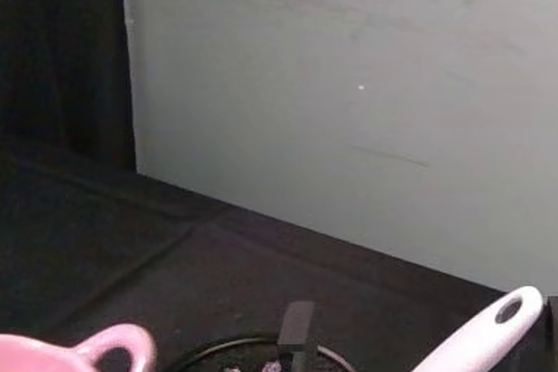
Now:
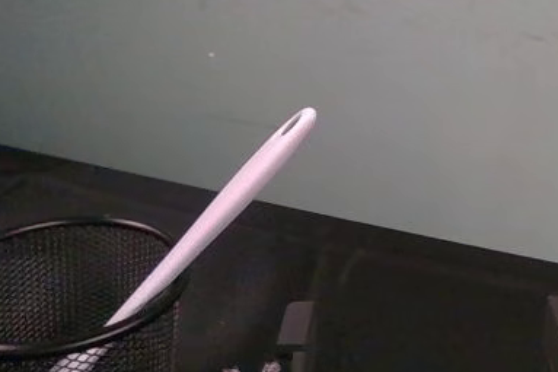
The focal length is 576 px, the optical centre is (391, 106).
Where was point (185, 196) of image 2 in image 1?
[343, 255]
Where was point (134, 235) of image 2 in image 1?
[317, 359]
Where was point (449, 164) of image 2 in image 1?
out of view
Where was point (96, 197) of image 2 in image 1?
[259, 252]
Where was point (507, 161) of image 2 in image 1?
out of view
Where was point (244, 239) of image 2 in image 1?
[404, 315]
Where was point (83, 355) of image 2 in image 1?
out of view
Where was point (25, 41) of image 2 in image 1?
[191, 69]
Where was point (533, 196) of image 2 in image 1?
out of view
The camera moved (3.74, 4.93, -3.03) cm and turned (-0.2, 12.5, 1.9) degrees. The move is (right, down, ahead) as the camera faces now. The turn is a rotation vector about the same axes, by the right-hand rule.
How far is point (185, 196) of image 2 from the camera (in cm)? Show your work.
Match in image 1: (343, 255)
Lens distortion: small
Corrected for the turn = (343, 255) rotated by (0.2, -12.5, -1.9) degrees = (217, 263)
Shift in y = 263 - 196 = 67 px
Pixels from centre = 263 - 106 = 157 px
Depth = (focal length × move down - pixels from centre × move ahead) / shift = (576 × 4.93 - 157 × (-3.03)) / 67 = (2839.68 - (-475.71)) / 67 = 3315.39 / 67 = 49.5 cm
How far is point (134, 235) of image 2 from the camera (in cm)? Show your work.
Match in image 1: (317, 359)
Lens distortion: small
Corrected for the turn = (317, 359) rotated by (0.2, -12.5, -1.9) degrees = (193, 374)
Shift in y = 374 - 235 = 139 px
Pixels from centre = 374 - 106 = 268 px
Depth = (focal length × move down - pixels from centre × move ahead) / shift = (576 × 4.93 - 268 × (-3.03)) / 139 = (2839.68 - (-812.04)) / 139 = 3651.72 / 139 = 26.3 cm
